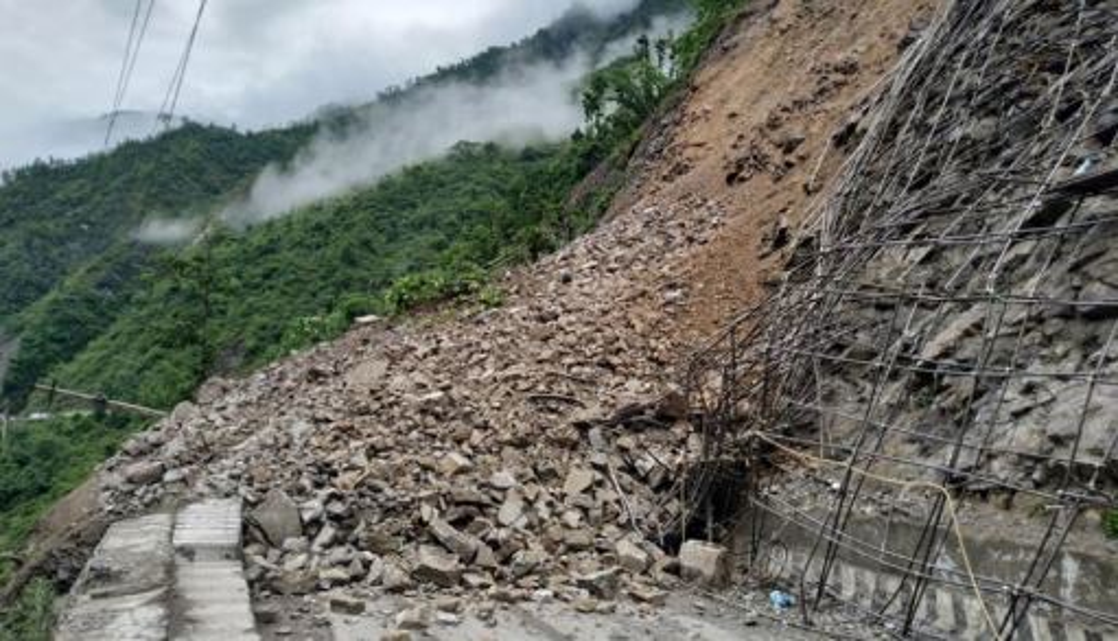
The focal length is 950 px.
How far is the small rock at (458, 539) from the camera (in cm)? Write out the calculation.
Edges: (427, 522), (478, 552)
Physical size ≈ 35.2 cm
Size in pixels = √((478 − 427)² + (552 − 522)²) = 59 px
Distance from the camera = focal length × physical size / size in pixels = 950 × 35.2 / 59 = 566.8 cm
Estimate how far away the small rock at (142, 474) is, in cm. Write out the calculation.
Edges: (124, 476), (165, 470)
Physical size ≈ 28.8 cm
Size in pixels = √((165 − 124)² + (476 − 470)²) = 41 px
Distance from the camera = focal length × physical size / size in pixels = 950 × 28.8 / 41 = 667.3 cm
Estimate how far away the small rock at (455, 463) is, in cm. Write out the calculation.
Edges: (438, 464), (473, 464)
Physical size ≈ 23.4 cm
Size in pixels = 473 − 438 = 35 px
Distance from the camera = focal length × physical size / size in pixels = 950 × 23.4 / 35 = 635.1 cm
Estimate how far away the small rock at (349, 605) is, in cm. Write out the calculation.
Edges: (329, 601), (365, 607)
Physical size ≈ 19.6 cm
Size in pixels = √((365 − 329)² + (607 − 601)²) = 36 px
Distance from the camera = focal length × physical size / size in pixels = 950 × 19.6 / 36 = 517.2 cm
